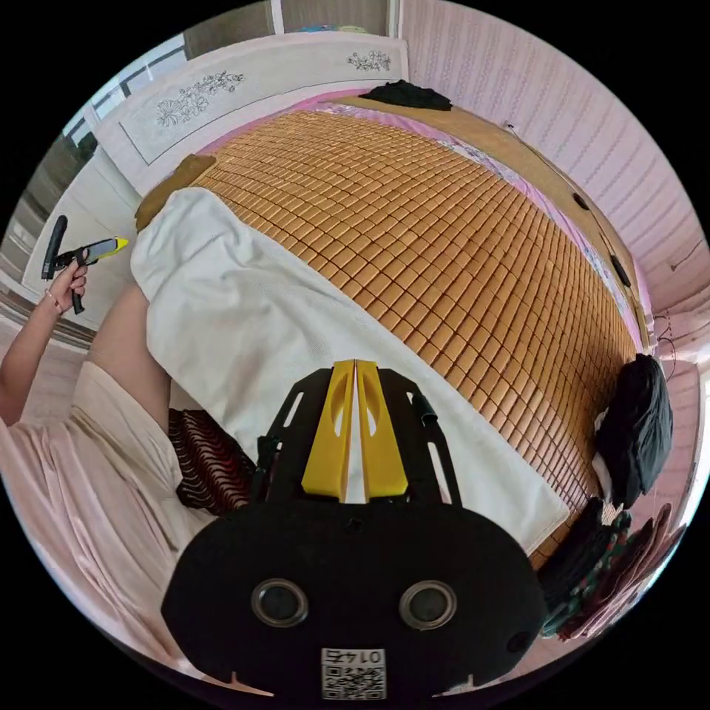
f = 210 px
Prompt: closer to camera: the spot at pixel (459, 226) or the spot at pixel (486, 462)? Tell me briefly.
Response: The spot at pixel (486, 462).

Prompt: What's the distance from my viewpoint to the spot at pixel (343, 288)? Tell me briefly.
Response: That's 30.6 cm.

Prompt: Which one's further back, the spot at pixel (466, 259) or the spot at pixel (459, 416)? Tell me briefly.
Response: The spot at pixel (466, 259) is deeper.

